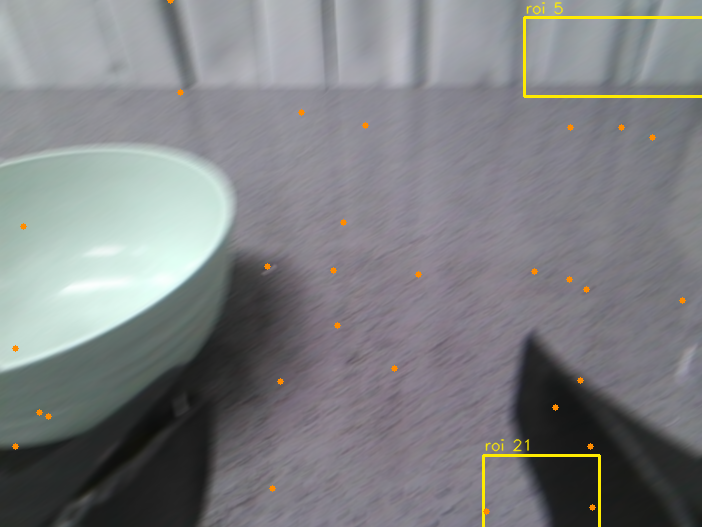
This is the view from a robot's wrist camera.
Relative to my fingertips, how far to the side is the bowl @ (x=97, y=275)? left 17.3 centimeters
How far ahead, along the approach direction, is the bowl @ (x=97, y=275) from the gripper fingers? 23.9 centimeters
